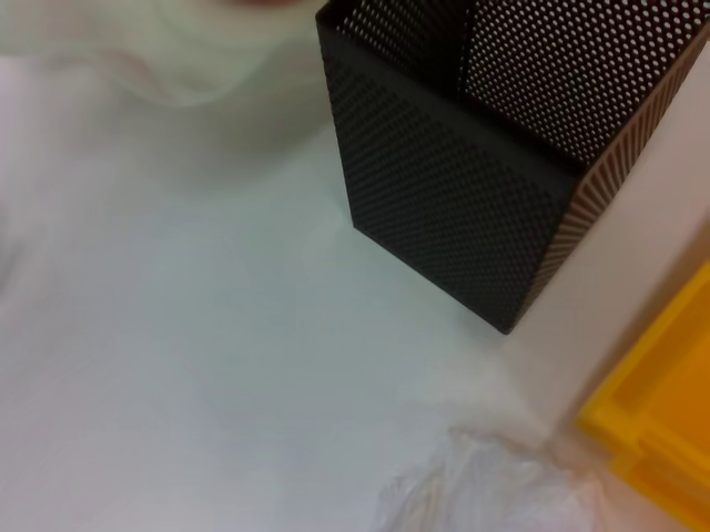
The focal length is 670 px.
<question>Give me the depth of the paper ball located at (488, 492). [centimetres]</question>
<answer>21.5 cm</answer>
<question>Give me the depth of the spot at (236, 141). [centimetres]</question>
<answer>27.2 cm</answer>
<question>Give me the depth of the spot at (318, 236). [centimetres]</question>
<answer>25.3 cm</answer>
